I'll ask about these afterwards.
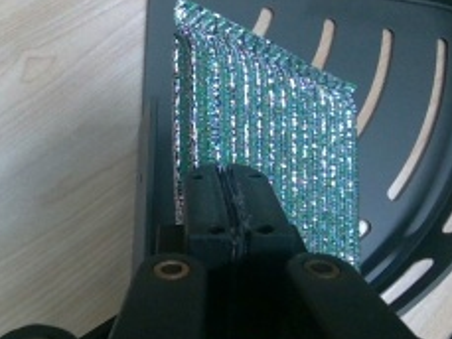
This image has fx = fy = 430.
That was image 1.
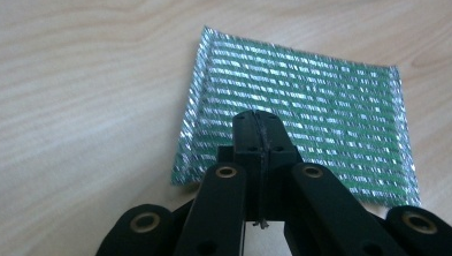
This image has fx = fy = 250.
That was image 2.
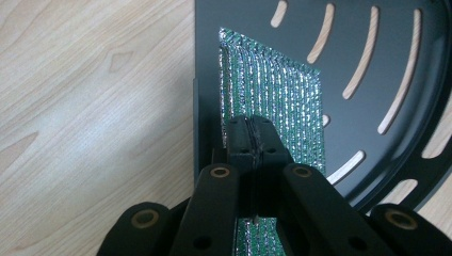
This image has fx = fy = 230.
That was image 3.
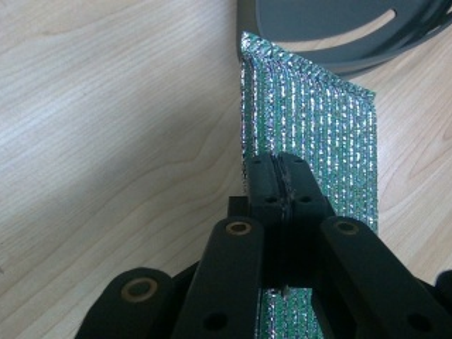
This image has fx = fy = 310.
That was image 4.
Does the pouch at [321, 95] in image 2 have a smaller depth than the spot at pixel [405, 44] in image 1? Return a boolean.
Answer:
True
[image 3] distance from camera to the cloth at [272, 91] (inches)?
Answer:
6.1
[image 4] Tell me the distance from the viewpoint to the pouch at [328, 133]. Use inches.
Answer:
6.3
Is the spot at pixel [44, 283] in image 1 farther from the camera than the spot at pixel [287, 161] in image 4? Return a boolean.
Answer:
True
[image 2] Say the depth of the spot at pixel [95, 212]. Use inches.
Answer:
4.7
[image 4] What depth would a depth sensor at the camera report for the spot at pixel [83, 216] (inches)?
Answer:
7.1
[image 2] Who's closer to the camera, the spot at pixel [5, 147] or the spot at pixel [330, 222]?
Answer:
spot at pixel [330, 222]
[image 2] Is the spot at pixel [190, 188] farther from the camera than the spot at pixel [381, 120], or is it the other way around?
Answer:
spot at pixel [381, 120]
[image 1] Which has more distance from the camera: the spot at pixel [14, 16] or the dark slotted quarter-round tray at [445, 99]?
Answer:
dark slotted quarter-round tray at [445, 99]
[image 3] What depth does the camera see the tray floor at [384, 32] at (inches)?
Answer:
7.6
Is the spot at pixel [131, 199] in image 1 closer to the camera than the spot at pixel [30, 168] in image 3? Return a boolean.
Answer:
False
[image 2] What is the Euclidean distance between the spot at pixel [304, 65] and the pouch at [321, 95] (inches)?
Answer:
0.9
